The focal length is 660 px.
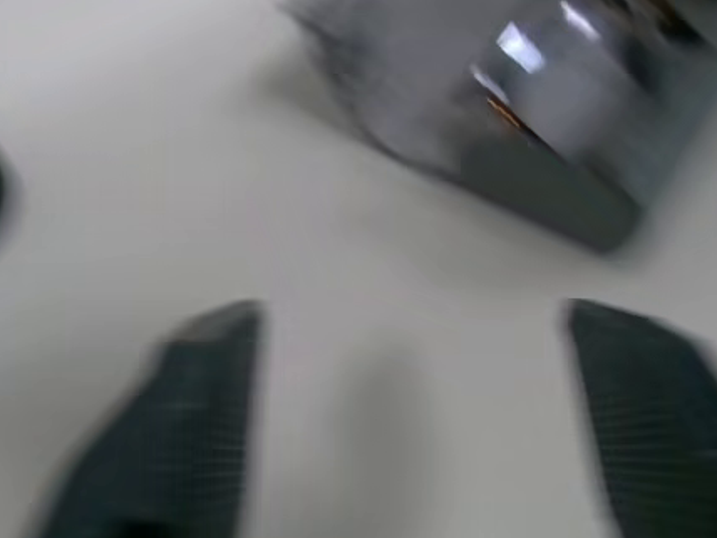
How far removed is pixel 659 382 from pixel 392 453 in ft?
0.24

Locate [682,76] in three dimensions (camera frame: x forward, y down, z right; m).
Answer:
(0.187, -0.054, 0.091)

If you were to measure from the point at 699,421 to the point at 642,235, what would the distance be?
4.88 inches

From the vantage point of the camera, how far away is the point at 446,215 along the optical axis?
19.4 centimetres

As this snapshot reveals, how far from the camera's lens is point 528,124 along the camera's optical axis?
17.7 cm

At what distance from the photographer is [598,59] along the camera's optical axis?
0.19 meters

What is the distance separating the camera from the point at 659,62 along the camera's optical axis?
7.50 inches

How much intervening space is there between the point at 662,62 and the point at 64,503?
191 mm

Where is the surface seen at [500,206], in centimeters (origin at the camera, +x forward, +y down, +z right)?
(19.4, -1.8, 4.1)

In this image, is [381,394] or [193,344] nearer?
[193,344]

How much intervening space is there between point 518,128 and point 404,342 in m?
0.07

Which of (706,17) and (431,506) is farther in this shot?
(706,17)

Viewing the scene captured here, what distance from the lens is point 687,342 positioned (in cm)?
8.0

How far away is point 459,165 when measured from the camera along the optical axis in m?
0.20

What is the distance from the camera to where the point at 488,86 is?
190 millimetres

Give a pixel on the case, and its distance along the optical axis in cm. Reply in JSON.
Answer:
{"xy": [580, 61], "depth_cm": 19.2}

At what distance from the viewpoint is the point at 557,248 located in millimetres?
183
